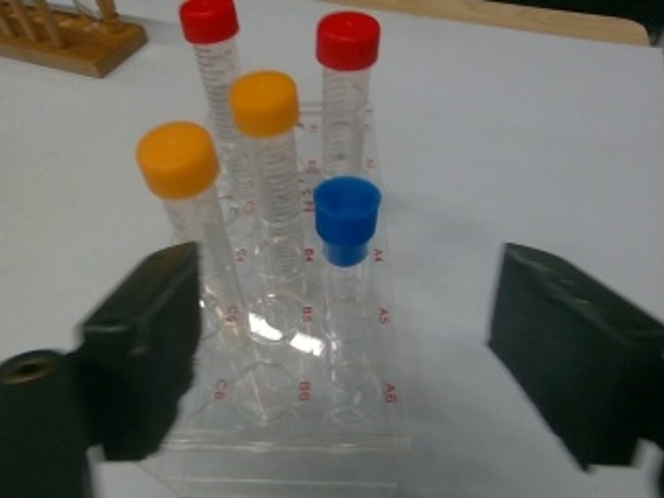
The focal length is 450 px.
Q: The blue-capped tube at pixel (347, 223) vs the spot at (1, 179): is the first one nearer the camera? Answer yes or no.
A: yes
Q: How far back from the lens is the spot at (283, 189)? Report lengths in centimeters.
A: It's 15.4 cm away.
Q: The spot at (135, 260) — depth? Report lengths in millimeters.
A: Looks like 244 mm.
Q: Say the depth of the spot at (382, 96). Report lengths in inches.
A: Its depth is about 13.4 in.
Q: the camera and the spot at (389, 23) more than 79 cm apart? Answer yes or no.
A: no
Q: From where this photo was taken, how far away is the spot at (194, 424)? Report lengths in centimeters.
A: The depth is 17.8 cm.
